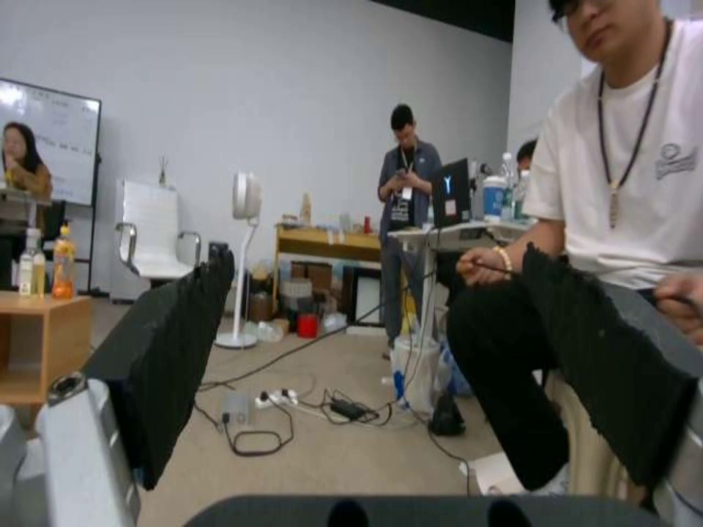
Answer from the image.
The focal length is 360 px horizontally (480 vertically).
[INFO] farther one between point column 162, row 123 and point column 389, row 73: Point column 389, row 73
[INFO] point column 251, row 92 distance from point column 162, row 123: 1.0 m
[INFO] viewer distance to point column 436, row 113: 4.8 m
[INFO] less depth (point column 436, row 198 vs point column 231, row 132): Point column 436, row 198
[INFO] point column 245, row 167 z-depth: 4.2 m
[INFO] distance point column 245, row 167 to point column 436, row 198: 2.9 m
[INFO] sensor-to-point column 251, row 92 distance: 4.2 m
